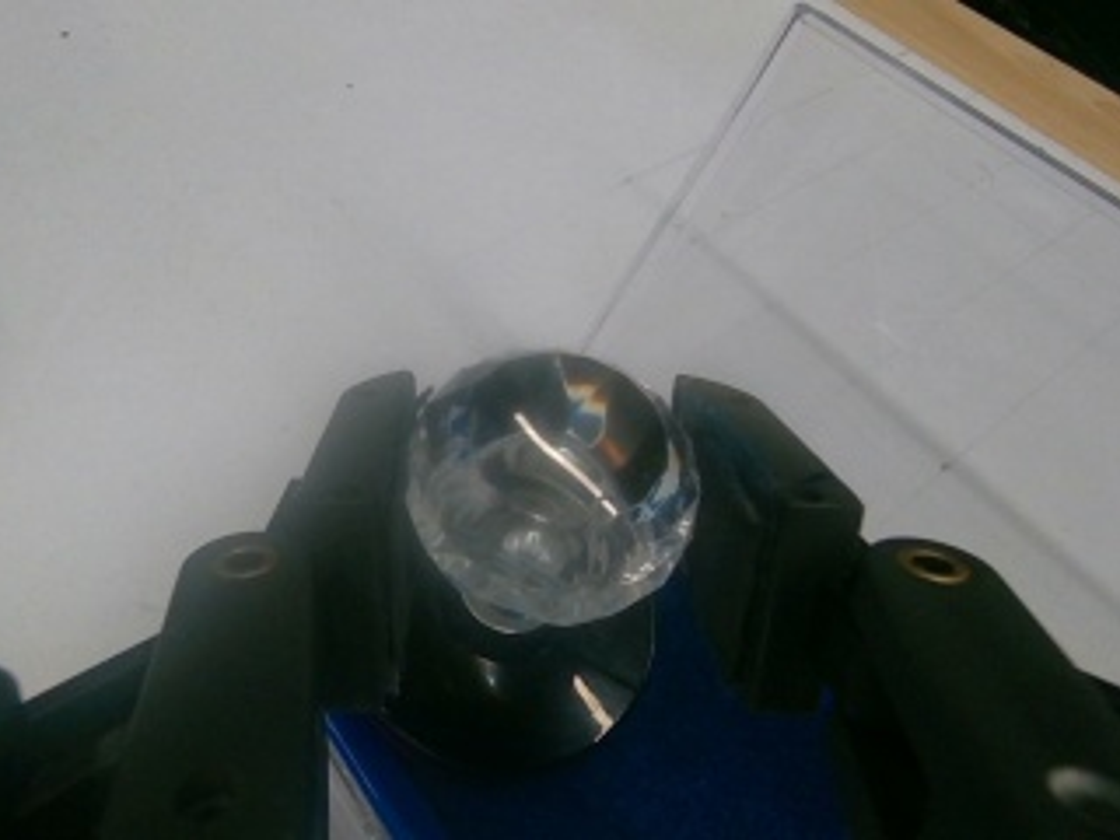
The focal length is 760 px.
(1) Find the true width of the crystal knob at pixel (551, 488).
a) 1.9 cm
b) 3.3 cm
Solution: b) 3.3 cm
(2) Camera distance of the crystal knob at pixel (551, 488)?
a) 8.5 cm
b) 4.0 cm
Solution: a) 8.5 cm
